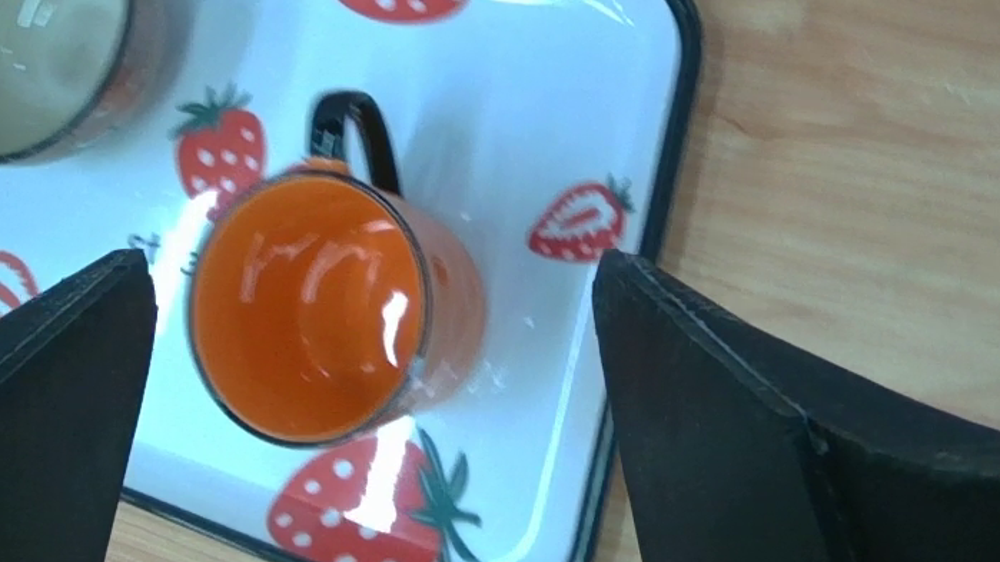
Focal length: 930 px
The lateral shift required before the jaws line up with the strawberry tray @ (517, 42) is 5.9 centimetres to the right.
With the gripper as reference, the orange mug sits to the left.
In this image, the depth of the strawberry tray is roughly 37.8 centimetres.
The along-axis distance from the fingertips to the orange mug works out to 11.4 centimetres.
